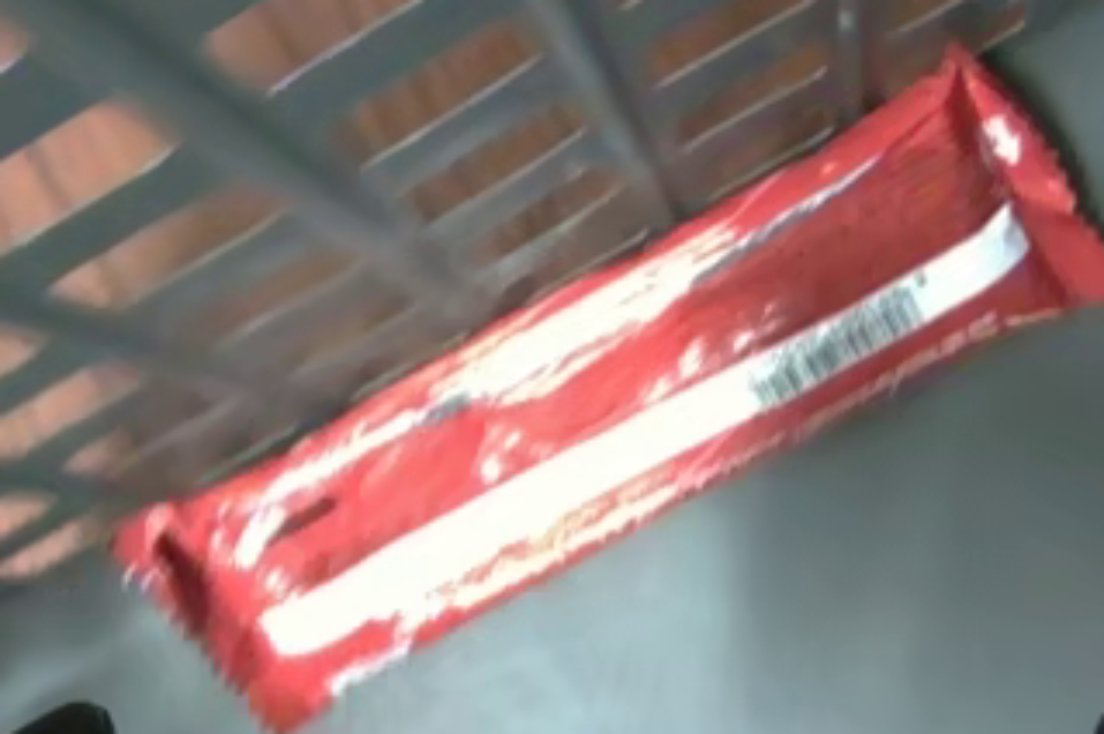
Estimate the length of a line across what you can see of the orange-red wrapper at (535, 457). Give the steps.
Actual size ≈ 17.0 cm
Endpoints: (202, 646), (1058, 162)
Apparent size = sqrt((1058 - 202)^2 + (646 - 162)^2) = 983 px
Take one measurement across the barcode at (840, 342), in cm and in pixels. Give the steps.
Actual size ≈ 3.0 cm
Endpoints: (756, 389), (916, 300)
Apparent size = sqrt((916 - 756)^2 + (389 - 300)^2) = 183 px
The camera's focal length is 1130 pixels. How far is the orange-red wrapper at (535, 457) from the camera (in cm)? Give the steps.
Depth = focal length * actual size / apparent size = 1130 * 17.0 / 983 = 19.5 cm
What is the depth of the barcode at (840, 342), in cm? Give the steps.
Depth = focal length * actual size / apparent size = 1130 * 3.0 / 183 = 18.5 cm
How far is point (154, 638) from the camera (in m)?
0.227
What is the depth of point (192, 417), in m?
0.172
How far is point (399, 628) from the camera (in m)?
0.200
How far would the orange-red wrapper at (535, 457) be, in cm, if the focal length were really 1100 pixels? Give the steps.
Depth = focal length * actual size / apparent size = 1100 * 17.0 / 983 = 19.0 cm
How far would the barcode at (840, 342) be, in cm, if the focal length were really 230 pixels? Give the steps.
Depth = focal length * actual size / apparent size = 230 * 3.0 / 183 = 3.8 cm
